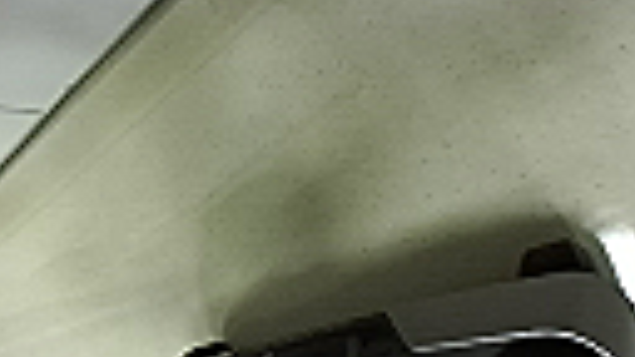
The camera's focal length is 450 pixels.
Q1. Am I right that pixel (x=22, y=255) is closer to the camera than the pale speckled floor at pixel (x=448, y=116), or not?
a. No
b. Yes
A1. a.

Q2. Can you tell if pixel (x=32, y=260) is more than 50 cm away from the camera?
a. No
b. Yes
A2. b.

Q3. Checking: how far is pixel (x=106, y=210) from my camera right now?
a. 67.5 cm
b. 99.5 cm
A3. b.

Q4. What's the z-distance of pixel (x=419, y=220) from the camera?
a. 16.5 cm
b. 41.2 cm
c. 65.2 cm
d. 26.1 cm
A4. c.

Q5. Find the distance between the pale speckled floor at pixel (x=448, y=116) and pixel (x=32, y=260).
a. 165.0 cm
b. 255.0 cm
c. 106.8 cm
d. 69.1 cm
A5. c.

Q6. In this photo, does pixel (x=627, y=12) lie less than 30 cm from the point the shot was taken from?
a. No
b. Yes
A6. a.

